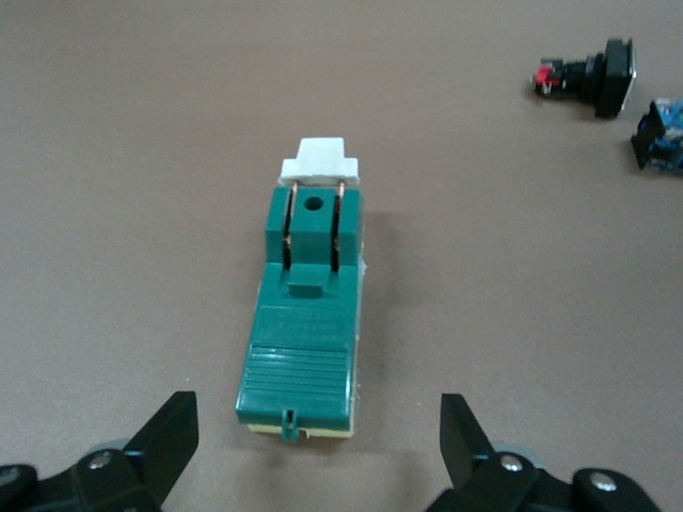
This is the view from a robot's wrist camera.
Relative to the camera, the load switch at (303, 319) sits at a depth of 0.173m.
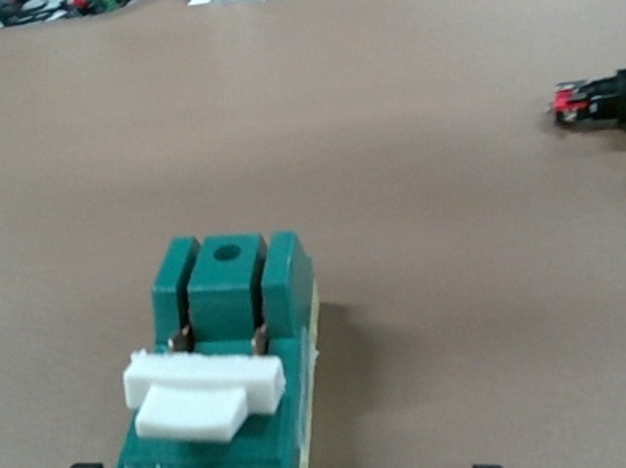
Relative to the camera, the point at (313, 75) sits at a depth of 0.449m.
